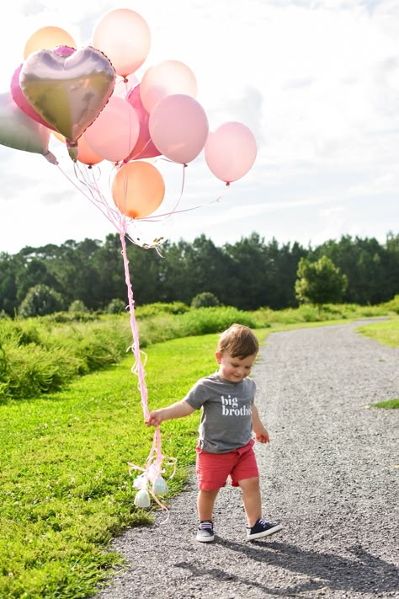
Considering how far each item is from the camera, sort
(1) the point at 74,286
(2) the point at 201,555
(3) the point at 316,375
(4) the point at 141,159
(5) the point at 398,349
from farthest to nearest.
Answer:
(1) the point at 74,286, (5) the point at 398,349, (3) the point at 316,375, (4) the point at 141,159, (2) the point at 201,555

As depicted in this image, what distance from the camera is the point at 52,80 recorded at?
3.62 m

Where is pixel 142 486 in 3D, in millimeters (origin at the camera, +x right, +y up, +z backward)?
(-367, -1207, -3715)

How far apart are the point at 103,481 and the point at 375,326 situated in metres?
20.8

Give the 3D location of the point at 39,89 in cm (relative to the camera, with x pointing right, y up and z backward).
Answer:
(-101, 133, -364)

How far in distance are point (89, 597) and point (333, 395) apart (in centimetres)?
615

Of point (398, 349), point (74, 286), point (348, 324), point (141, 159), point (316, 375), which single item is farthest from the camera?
point (74, 286)

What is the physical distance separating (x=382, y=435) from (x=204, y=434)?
10.0ft

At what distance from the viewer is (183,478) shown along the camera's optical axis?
4723mm

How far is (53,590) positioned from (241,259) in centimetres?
6418

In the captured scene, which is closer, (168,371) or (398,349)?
(168,371)

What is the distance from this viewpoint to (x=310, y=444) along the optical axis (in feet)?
18.7

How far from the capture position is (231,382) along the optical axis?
3.59 meters

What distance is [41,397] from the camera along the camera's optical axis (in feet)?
30.6

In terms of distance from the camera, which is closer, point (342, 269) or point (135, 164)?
point (135, 164)

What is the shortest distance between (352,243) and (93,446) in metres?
71.6

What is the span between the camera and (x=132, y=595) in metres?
2.85

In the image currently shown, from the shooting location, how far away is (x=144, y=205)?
4.74 metres

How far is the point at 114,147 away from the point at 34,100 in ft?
2.42

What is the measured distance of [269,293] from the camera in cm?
6384

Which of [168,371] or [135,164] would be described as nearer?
[135,164]

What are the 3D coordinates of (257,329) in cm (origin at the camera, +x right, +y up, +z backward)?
(272, -143, -2719)

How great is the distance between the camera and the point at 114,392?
30.7 ft
